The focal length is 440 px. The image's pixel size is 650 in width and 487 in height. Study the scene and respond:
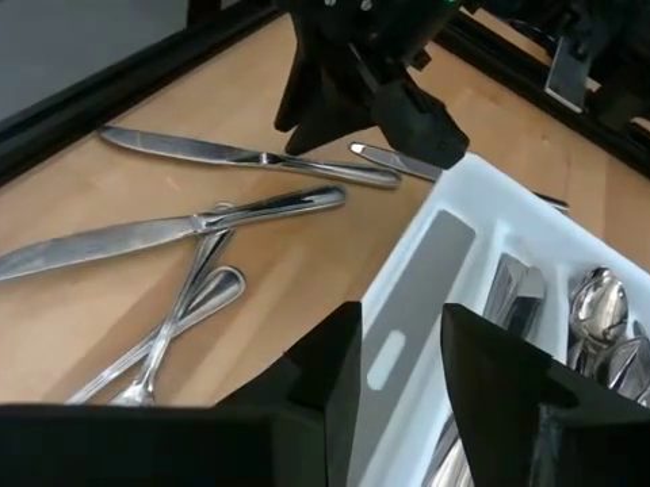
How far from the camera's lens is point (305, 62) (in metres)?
0.280

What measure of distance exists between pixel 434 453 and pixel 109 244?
0.207m

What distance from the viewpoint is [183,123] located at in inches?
12.53

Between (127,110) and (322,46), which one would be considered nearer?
(322,46)

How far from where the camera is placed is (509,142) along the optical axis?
450 millimetres

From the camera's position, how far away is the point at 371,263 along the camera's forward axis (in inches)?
11.83

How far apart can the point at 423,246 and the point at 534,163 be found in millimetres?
211

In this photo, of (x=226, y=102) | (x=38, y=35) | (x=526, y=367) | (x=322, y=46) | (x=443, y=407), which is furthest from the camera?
(x=38, y=35)

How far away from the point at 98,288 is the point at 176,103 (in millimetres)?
157

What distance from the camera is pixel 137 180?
27.9 centimetres

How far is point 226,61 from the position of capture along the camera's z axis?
37.3cm

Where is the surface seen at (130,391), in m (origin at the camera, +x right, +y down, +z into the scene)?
(-0.090, 0.069, 0.208)

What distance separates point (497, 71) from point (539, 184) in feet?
0.575

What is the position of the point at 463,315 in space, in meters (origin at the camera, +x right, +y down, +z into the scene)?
(0.031, 0.016, 0.095)

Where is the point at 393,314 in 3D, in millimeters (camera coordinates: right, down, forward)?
(44, 45, 277)

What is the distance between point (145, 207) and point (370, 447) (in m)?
0.189

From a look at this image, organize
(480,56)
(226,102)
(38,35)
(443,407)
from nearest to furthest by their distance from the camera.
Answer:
(443,407), (226,102), (480,56), (38,35)

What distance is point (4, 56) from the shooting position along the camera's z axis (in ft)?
4.709

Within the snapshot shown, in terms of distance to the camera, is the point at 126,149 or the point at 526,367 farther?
the point at 126,149

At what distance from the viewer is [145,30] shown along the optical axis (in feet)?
5.650

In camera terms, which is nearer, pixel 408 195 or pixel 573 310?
pixel 573 310

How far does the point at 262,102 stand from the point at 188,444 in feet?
1.151

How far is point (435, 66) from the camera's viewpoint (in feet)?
1.605
